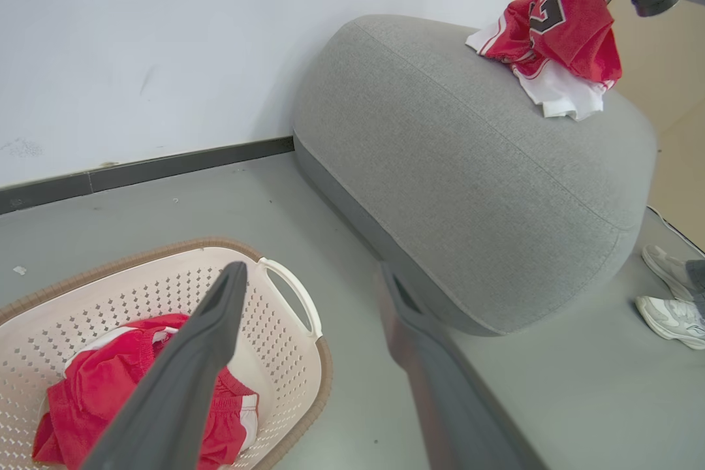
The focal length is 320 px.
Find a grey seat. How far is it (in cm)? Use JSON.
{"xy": [474, 183], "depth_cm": 41.8}
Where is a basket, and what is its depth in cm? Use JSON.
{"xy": [284, 365], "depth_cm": 38.0}
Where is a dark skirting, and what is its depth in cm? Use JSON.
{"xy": [96, 176], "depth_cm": 51.2}
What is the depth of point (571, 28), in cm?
37.3
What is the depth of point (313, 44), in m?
0.579
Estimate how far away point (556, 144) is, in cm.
38.9
